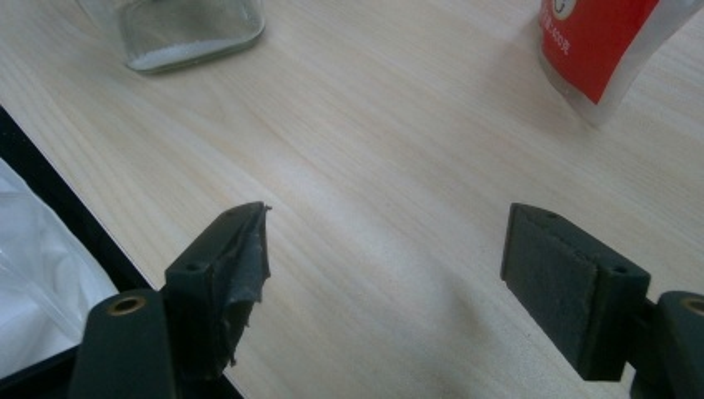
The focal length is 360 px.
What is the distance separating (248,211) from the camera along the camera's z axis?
0.289ft

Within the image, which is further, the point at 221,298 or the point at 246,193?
the point at 246,193

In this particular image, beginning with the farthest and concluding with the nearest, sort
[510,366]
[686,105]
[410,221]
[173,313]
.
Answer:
[686,105] > [410,221] > [510,366] > [173,313]

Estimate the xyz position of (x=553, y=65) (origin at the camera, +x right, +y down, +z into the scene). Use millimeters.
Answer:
(92, -61, 163)

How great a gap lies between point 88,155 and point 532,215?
0.170 meters

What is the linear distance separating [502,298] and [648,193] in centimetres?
7.8

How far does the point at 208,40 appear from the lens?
18.4cm

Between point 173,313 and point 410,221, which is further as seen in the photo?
point 410,221

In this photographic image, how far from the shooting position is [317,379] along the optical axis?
0.113 metres

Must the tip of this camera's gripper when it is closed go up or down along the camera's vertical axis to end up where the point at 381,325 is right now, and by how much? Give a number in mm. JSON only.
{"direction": "down", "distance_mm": 35}

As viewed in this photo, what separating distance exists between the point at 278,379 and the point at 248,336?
0.055ft

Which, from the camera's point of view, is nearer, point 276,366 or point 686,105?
point 276,366

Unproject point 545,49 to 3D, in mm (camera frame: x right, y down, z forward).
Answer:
(90, -70, 167)

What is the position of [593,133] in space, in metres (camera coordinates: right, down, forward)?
(0.106, -0.029, 0.157)

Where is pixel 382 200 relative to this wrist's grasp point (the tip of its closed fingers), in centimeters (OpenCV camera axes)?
(0.4, -0.6, 3.0)

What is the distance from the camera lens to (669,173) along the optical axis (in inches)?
5.79

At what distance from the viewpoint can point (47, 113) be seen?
163 mm

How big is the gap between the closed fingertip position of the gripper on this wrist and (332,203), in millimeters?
33

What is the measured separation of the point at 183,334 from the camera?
0.211ft

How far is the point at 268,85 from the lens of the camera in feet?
0.558

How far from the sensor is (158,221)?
13.8 cm

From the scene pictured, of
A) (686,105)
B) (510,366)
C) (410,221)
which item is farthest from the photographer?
(686,105)

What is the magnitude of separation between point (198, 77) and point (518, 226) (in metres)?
0.157

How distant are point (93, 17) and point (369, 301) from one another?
0.206 meters

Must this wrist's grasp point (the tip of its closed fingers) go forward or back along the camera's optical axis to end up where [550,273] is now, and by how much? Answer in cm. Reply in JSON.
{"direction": "back", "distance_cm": 3.5}

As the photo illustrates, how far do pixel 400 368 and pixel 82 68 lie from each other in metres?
0.199

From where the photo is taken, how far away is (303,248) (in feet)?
0.436
